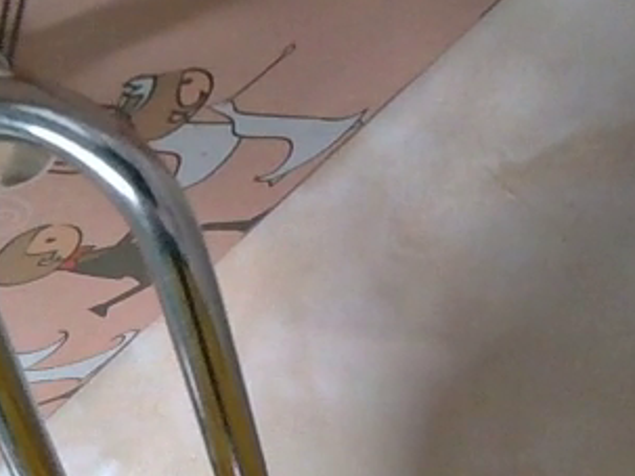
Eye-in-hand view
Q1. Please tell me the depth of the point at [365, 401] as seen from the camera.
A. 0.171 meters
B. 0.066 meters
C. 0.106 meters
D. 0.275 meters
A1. C

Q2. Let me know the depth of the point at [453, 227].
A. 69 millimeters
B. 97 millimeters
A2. B

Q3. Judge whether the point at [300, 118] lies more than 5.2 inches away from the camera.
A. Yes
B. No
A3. B

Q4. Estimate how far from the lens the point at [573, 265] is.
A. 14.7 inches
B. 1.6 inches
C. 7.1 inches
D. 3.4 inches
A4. D

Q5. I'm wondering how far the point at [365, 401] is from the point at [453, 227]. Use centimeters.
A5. 2.6 centimeters

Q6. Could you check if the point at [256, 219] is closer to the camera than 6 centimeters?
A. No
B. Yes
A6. A

